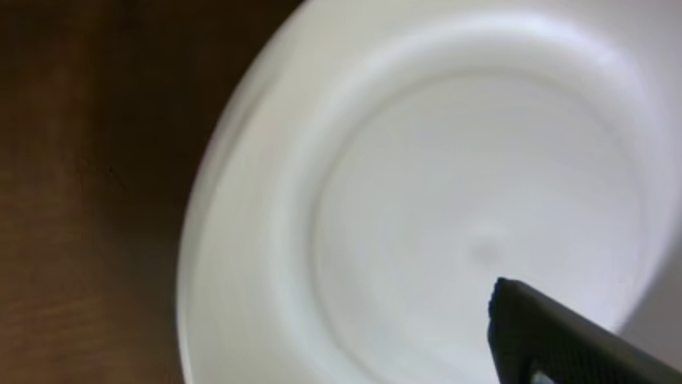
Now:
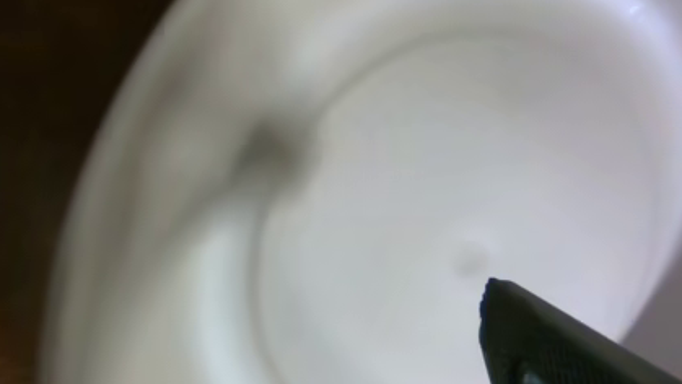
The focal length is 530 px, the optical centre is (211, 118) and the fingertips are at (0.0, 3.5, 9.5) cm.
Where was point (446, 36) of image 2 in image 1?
[452, 74]
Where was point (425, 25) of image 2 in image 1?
[435, 66]
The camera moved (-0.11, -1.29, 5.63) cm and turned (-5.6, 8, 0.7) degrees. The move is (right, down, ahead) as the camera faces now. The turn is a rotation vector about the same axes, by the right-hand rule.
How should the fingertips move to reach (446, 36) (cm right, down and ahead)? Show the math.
Match in image 1: (452, 74)
Lens distortion: small
With the camera's turn undone = (452, 74) rotated by (5.6, -8, -0.7) degrees = (369, 22)
Shift in x = 369 - 446 = -77 px
Pixels from centre = 369 - 211 = 158 px
Depth = (focal length * move right - pixels from centre * move ahead) / shift = (530 * (-0.11) - 158 * 5.63) / (-77) = (-58.3 - 889.54) / (-77) = -947.84 / (-77) = 12.3 cm
Right of the camera = (x - centre x) * depth / focal length = (446 - 211) * 12.3 / 530 = 5.5 cm
Down from the camera = (y - centre y) * depth / focal length = (36 - 118) * 12.3 / 530 = -1.9 cm
Offset = (right, down, depth) - fingertips = (5.5, -1.9, 12.3) - (0.0, 3.5, 9.5) = (5.5, -5.4, 2.8) cm
Would the fingertips close on that exact spot? no
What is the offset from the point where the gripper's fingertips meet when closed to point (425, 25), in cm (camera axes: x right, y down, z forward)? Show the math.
Match in image 1: (435, 66)
Lens distortion: small
With the camera's turn undone = (435, 66) rotated by (5.6, -8, -0.7) degrees = (354, 14)
Shift in x = 354 - 425 = -71 px
Pixels from centre = 354 - 211 = 143 px
Depth = (focal length * move right - pixels from centre * move ahead) / shift = (530 * (-0.11) - 143 * 5.63) / (-71) = (-58.3 - 805.09) / (-71) = -863.39 / (-71) = 12.2 cm
Right of the camera = (x - centre x) * depth / focal length = (425 - 211) * 12.2 / 530 = 4.9 cm
Down from the camera = (y - centre y) * depth / focal length = (25 - 118) * 12.2 / 530 = -2.1 cm
Offset = (right, down, depth) - fingertips = (4.9, -2.1, 12.2) - (0.0, 3.5, 9.5) = (4.9, -5.6, 2.7) cm
Would the fingertips close on that exact spot? no
